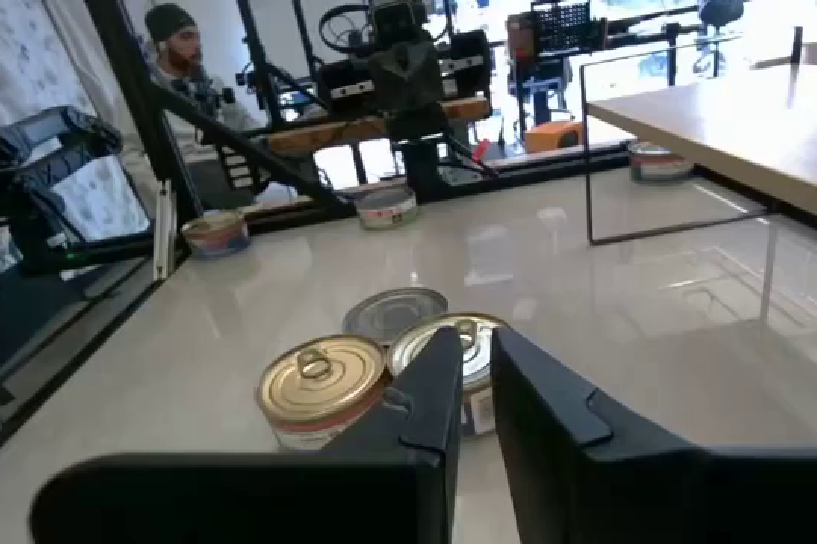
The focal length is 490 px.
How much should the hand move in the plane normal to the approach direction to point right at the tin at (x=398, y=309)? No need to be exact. Left by 46 mm / down by 138 mm.
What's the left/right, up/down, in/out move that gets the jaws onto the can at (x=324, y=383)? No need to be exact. Left by 81 mm / down by 119 mm / forward by 168 mm.
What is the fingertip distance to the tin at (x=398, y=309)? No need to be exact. About 350 mm.
